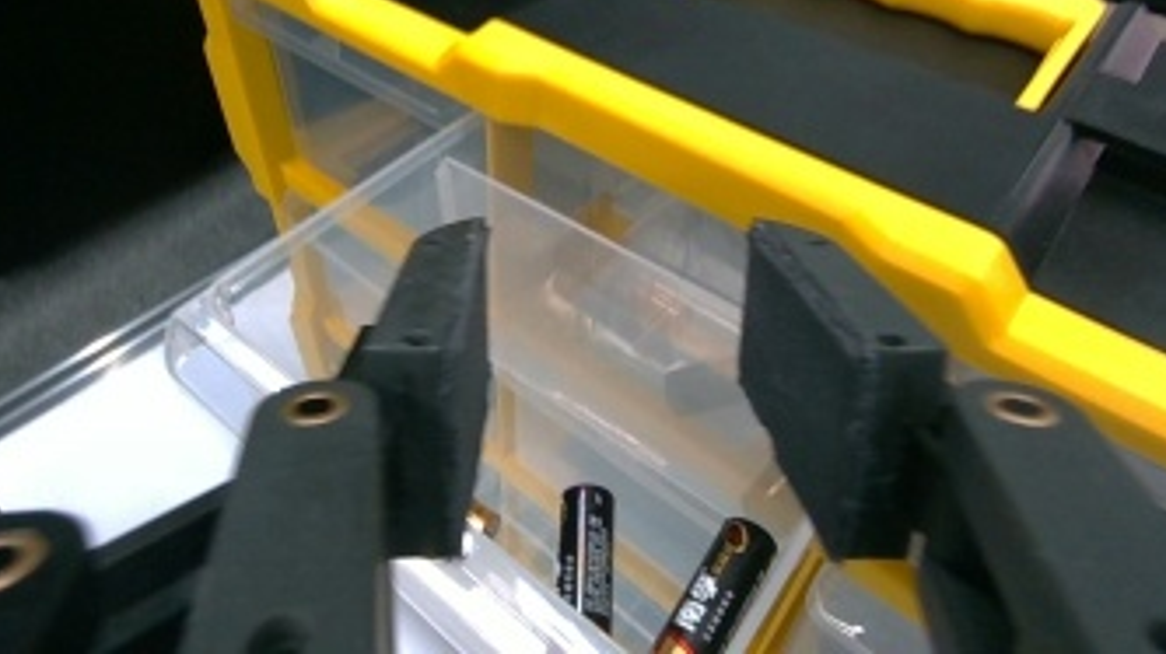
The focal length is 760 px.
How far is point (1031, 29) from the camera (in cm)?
21.2
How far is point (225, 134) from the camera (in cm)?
160.9
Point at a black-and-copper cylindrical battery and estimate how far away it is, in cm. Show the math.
Position in the image: (719, 592)
Opposite edges: (690, 580), (745, 610)
Apparent size = √((745 - 690)² + (610 - 580)²) = 63 px
Physical size ≈ 1.4 cm
Depth = focal length · physical size / apparent size = 760 · 1.4 / 63 = 16.9 cm
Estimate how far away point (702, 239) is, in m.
0.186
